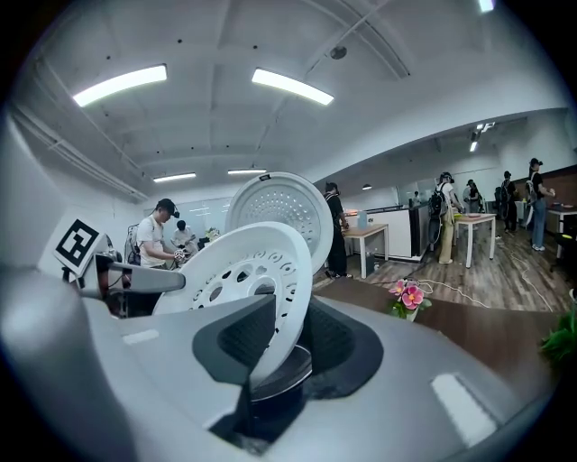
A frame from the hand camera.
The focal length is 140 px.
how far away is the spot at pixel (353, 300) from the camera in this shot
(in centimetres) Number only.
49.2
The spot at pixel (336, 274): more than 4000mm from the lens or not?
Nope
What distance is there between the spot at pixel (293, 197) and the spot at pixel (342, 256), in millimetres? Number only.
1988
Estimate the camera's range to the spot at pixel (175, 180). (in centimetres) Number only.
407.0
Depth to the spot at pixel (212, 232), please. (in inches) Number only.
59.8
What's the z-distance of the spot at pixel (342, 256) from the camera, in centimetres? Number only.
205.0
